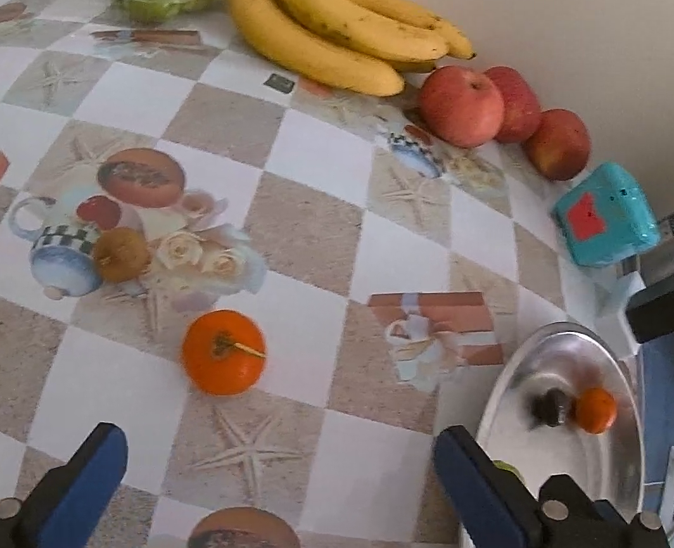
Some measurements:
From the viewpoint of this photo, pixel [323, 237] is 22 centimetres away.
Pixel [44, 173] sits 17 centimetres from the camera.
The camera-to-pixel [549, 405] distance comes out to 23 centimetres.
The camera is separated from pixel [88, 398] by 14 centimetres.
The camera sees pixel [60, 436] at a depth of 13 centimetres.
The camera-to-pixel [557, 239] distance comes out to 33 centimetres.
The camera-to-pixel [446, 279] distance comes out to 25 centimetres.
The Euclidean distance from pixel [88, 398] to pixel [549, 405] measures 27 centimetres.
